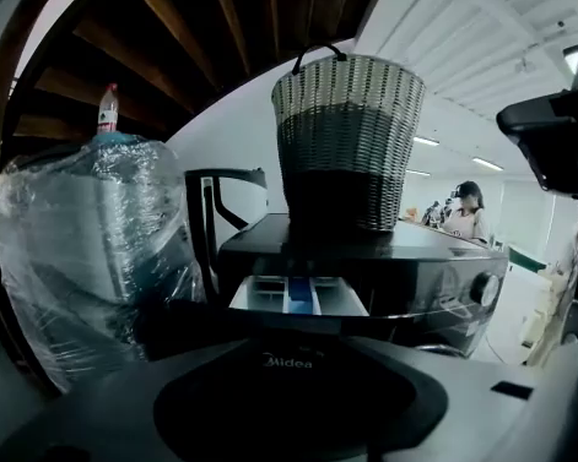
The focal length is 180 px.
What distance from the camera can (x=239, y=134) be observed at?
1588 mm

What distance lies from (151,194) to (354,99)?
0.566 meters

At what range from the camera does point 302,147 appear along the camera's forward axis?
0.440m

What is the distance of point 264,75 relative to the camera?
1.428 meters

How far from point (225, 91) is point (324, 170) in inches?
65.42

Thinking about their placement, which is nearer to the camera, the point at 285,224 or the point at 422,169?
the point at 285,224

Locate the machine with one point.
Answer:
[400,280]

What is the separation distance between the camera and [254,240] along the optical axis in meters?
0.315

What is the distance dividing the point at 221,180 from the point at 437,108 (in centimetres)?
348.5

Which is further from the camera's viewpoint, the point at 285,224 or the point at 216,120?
the point at 216,120

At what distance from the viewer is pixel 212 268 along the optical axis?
3.888 ft

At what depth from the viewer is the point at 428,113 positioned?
2453 mm

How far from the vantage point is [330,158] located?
0.408 metres

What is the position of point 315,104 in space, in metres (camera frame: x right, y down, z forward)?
(0.060, -0.300, 0.393)

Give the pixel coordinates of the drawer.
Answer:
[298,294]

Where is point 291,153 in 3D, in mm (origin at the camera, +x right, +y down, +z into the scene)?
(5, -204, 473)

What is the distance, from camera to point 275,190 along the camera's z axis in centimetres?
173.3

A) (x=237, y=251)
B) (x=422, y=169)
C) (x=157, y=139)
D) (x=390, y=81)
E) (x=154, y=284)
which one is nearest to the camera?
(x=237, y=251)

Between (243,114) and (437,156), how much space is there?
5.419 meters
